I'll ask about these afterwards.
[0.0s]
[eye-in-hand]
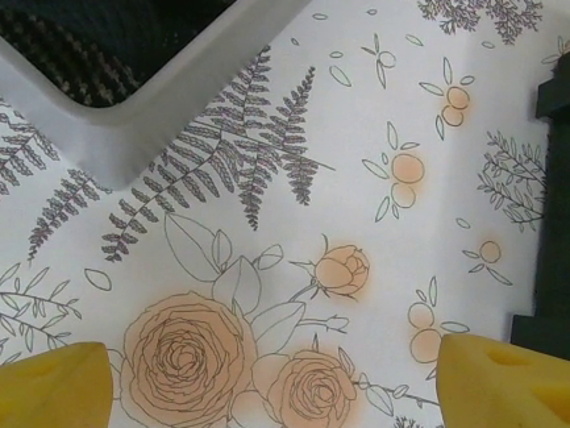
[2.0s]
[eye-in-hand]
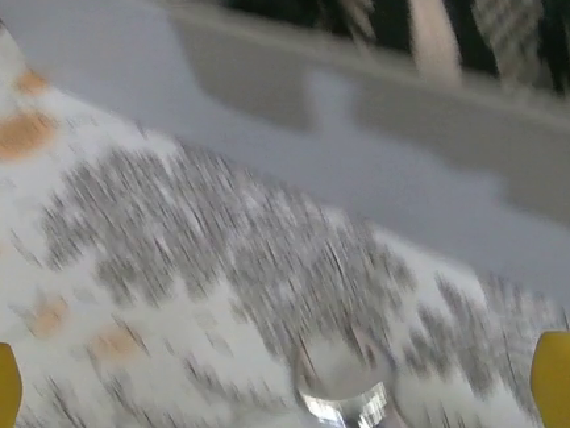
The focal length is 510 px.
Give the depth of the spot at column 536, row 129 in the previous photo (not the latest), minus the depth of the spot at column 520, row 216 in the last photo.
6.9 cm

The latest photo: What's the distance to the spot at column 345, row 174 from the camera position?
~16.4 cm

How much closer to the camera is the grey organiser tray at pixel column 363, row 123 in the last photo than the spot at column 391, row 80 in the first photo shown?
5.1 cm

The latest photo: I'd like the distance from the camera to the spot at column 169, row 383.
~16.2 cm

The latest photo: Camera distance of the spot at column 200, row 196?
~20.0 cm

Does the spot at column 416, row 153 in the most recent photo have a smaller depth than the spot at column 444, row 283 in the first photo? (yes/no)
yes

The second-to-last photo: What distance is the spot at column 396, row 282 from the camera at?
~17.8 cm

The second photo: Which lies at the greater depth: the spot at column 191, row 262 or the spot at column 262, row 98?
the spot at column 191, row 262

